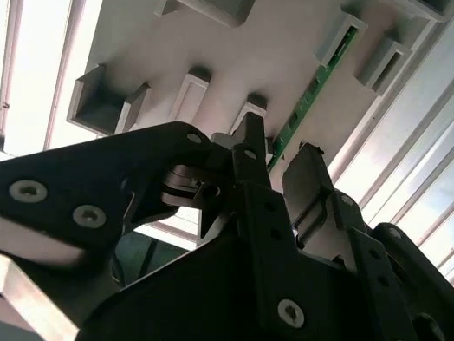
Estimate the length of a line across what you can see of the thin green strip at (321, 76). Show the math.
Actual size ≈ 10.7 cm
Edge pixels: (273, 154), (352, 27)
Size in pixels = sqrt((352 - 273)^2 + (154 - 27)^2) = 150 px
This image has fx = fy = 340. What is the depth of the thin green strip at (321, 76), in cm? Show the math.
Distance = focal length * actual size / size in pixels = 340 * 10.7 / 150 = 24.3 cm
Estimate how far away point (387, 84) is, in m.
0.237
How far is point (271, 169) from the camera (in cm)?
27.3
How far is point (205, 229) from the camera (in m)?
0.110
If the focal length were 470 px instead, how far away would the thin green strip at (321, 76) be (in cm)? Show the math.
Distance = focal length * actual size / size in pixels = 470 * 10.7 / 150 = 33.5 cm
